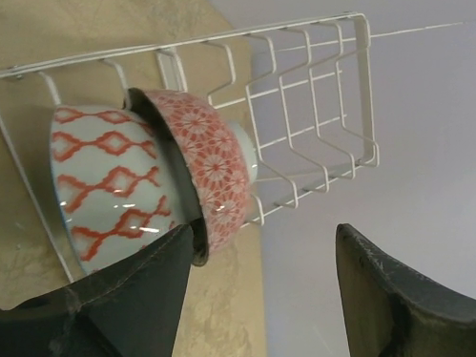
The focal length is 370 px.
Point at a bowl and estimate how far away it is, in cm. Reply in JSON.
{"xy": [217, 148], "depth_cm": 20.0}
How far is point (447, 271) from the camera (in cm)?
61.7
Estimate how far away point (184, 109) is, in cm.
20.0
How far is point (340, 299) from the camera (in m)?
0.66
